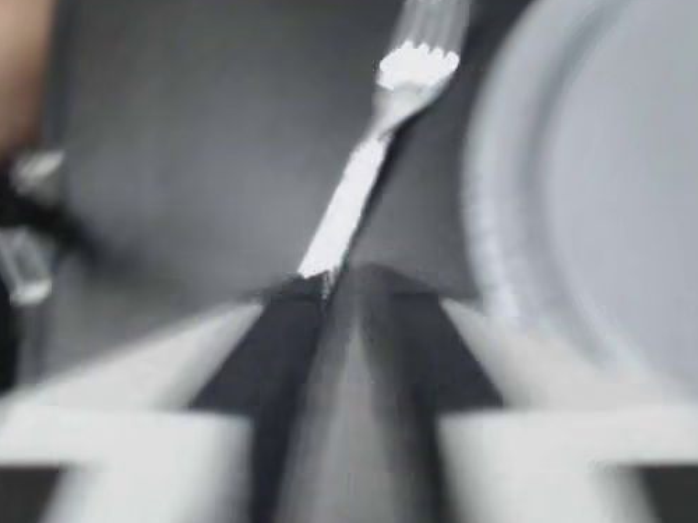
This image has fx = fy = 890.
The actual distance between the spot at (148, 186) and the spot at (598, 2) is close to 212 mm.
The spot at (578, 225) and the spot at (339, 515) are 144 mm apart.
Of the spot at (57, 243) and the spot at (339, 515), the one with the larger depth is the spot at (57, 243).
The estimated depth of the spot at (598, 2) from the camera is 360 mm.
